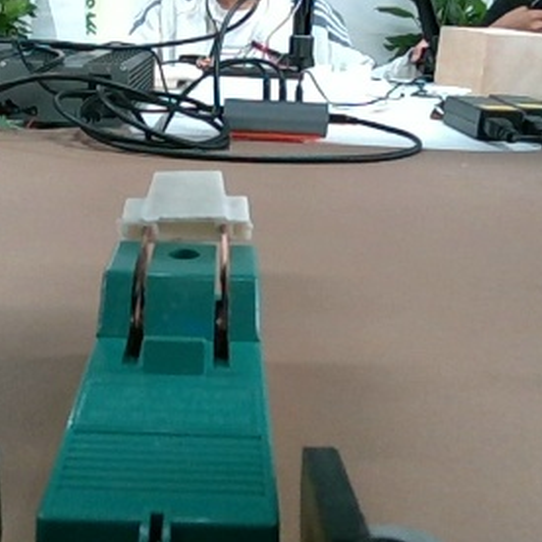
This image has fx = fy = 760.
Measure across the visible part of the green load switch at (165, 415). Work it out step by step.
Physical size ≈ 4.2 cm
Opposite edges: (69, 415), (270, 415)
Size in the image = 270 − 69 = 201 px
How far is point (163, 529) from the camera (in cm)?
13.2
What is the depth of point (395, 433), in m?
0.22
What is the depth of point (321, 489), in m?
0.14
